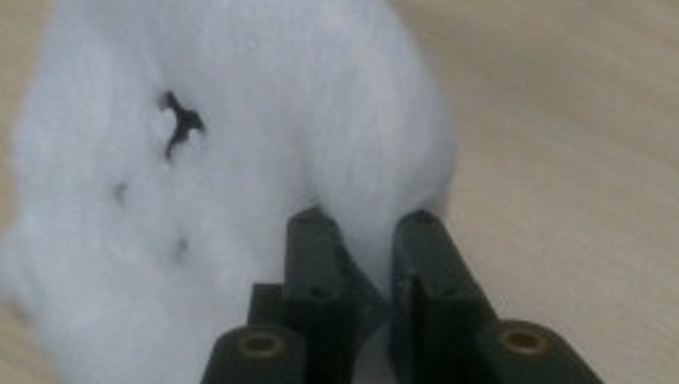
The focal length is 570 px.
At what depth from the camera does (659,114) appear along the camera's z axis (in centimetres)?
17.7

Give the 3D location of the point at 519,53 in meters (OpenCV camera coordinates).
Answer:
(0.057, -0.044, 0.188)

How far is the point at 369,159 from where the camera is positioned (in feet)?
0.330

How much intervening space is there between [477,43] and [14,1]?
0.589 ft

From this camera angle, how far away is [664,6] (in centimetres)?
18.6

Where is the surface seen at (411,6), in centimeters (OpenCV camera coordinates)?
(2.4, -6.3, 19.8)

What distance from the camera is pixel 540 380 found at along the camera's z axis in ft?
0.207

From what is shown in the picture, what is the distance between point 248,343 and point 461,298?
0.028 metres

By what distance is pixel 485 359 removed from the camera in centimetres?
6.7

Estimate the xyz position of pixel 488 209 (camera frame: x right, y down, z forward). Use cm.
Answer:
(4.5, 0.5, 17.6)

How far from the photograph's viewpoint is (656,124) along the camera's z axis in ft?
0.580

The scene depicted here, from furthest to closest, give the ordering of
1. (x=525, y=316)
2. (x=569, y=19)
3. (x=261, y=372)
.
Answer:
(x=569, y=19)
(x=525, y=316)
(x=261, y=372)

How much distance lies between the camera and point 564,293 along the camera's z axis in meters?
0.167

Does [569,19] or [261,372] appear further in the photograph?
[569,19]

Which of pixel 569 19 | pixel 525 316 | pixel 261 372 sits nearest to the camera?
pixel 261 372

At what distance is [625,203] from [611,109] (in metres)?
0.030

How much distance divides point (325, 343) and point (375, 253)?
0.097 ft

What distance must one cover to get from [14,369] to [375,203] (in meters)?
0.151

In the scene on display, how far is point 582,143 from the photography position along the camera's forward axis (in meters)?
0.178

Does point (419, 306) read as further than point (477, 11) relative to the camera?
No

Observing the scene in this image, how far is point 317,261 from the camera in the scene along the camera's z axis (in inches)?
3.36

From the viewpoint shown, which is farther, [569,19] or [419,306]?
[569,19]
